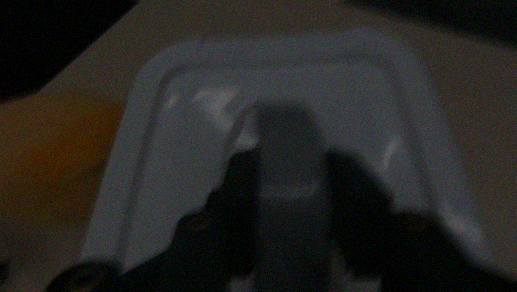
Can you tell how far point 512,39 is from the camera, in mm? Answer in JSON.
{"result_mm": 1158}
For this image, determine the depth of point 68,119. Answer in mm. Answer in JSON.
{"result_mm": 201}
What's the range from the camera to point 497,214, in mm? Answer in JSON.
{"result_mm": 246}
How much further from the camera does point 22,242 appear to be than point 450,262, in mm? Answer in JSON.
{"result_mm": 226}
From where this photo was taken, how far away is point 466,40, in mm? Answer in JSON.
{"result_mm": 348}
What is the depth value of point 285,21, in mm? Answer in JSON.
{"result_mm": 394}
